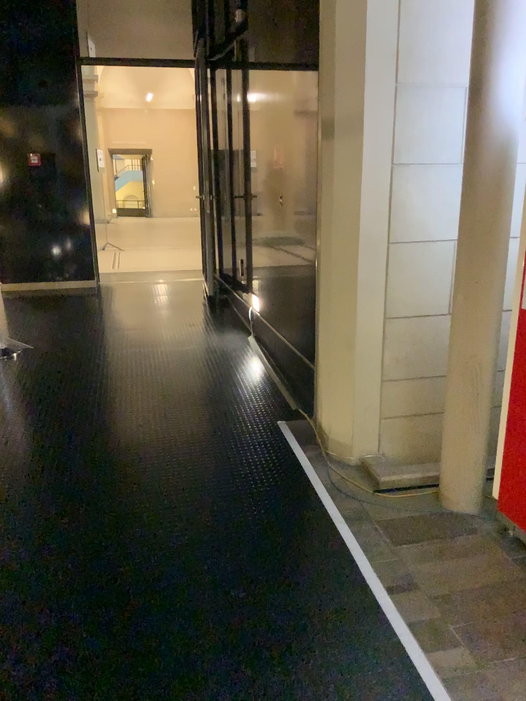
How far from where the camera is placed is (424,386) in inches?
131

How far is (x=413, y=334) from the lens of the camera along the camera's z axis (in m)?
3.23

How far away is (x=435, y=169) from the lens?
3.01 metres

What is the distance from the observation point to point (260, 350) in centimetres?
469

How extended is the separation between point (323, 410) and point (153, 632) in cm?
170

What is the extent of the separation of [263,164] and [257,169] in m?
0.06

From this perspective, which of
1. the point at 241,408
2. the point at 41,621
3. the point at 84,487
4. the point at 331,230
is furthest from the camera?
the point at 241,408

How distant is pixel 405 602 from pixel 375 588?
0.44 ft

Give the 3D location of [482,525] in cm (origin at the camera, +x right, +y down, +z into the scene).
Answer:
(104, 86, 274)

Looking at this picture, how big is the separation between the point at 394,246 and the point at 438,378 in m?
0.82

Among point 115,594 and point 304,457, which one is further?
point 304,457

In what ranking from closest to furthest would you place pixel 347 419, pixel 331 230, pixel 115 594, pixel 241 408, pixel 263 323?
pixel 115 594, pixel 331 230, pixel 347 419, pixel 241 408, pixel 263 323

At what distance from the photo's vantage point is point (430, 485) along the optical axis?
10.1 feet

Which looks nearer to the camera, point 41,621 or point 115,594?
point 41,621

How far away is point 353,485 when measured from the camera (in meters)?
3.13

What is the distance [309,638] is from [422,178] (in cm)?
222

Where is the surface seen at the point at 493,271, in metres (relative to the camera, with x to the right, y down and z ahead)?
(0.99, -0.31, 2.48)

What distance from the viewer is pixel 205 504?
8.95 feet

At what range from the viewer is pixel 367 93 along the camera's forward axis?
9.27ft

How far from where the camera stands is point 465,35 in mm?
2879

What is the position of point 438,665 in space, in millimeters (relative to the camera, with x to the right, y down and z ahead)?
(589, 1078, 1942)

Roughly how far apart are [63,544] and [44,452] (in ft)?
2.84
